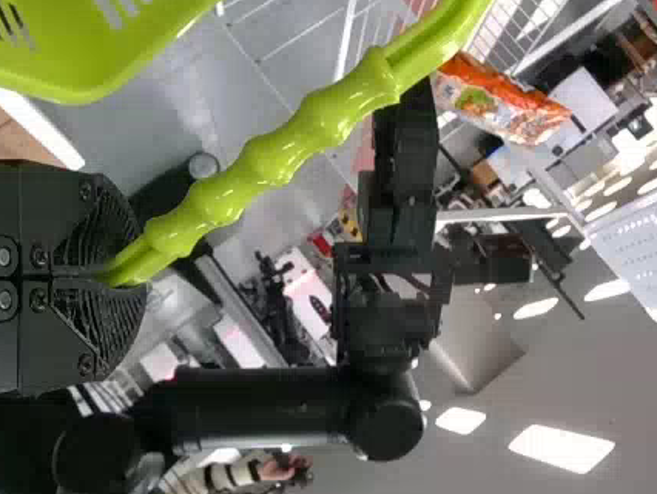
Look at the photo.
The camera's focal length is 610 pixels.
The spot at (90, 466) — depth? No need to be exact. 505 millimetres
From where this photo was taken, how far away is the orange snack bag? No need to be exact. 827 millimetres
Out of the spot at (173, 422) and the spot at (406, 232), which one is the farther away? the spot at (173, 422)
